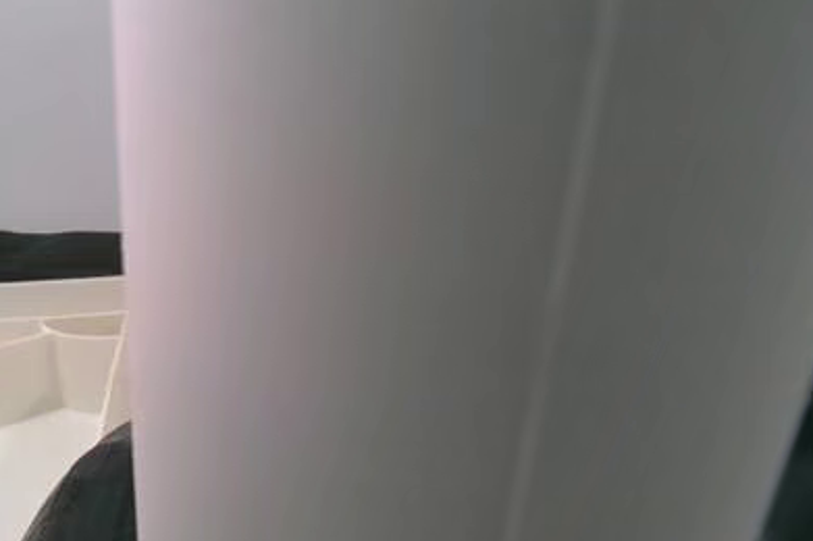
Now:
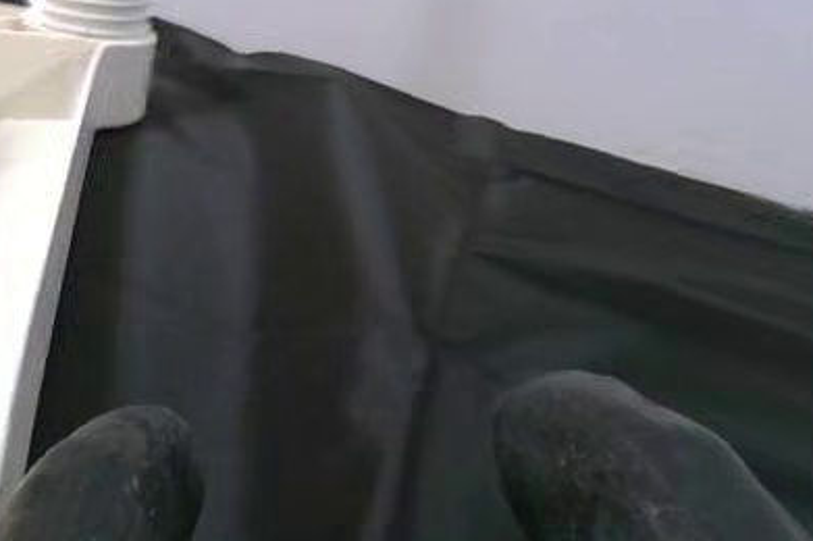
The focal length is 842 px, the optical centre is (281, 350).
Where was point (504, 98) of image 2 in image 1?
hidden
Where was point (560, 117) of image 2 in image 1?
hidden
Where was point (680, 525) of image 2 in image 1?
on the gripper
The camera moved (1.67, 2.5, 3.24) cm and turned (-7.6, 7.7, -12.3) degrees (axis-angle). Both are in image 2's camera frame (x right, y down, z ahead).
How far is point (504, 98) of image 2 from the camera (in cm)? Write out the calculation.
Same point in image 1: hidden, so can't triangulate
Depth ≈ 48.7 cm
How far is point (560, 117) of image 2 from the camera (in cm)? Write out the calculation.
Same point in image 1: hidden, so can't triangulate
Depth ≈ 48.2 cm
